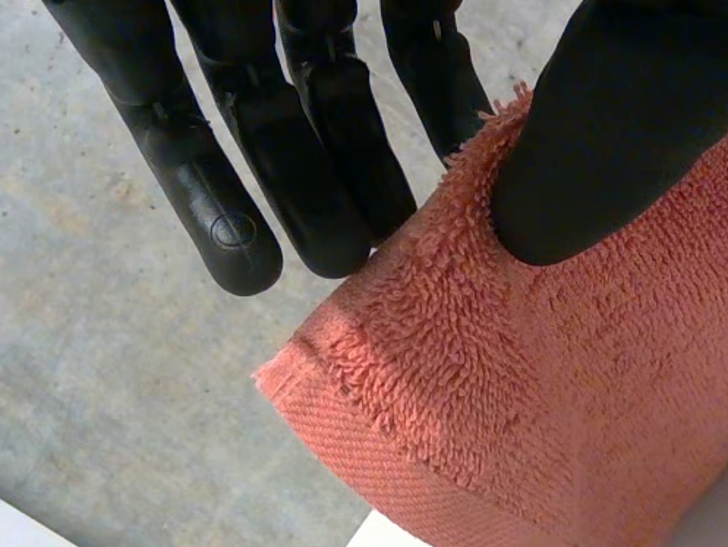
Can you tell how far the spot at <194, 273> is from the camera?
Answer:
0.608 metres
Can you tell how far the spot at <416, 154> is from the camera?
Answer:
0.624 metres
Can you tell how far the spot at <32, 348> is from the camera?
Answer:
0.597 metres
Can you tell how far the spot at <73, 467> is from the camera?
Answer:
0.601 metres
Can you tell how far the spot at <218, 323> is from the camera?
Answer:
0.610 metres
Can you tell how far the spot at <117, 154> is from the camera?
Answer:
0.601 metres
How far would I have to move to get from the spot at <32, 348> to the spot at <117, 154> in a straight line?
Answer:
0.214 metres
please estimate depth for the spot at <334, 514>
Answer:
0.622 metres
